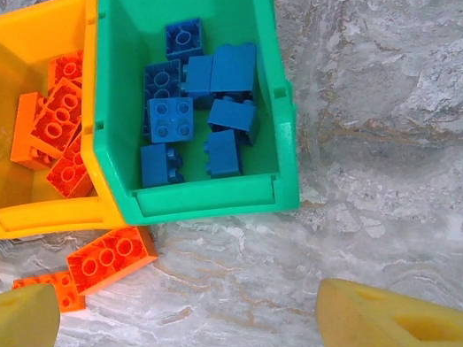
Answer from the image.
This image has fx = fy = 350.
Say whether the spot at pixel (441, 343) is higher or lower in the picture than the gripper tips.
In the picture, the spot at pixel (441, 343) appears lower than the gripper tips.
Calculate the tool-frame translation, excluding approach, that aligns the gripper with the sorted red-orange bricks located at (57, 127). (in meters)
The gripper should go 0.11 m left and 0.02 m down.
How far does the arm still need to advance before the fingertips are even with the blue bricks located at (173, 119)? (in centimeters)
17 cm from the fingertips.
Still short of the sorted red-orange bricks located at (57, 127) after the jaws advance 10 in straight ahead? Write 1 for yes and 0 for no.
0
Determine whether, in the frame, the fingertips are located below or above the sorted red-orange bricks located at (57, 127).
In the frame, the fingertips are below the sorted red-orange bricks located at (57, 127).
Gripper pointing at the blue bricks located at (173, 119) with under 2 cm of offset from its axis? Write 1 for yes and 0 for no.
1
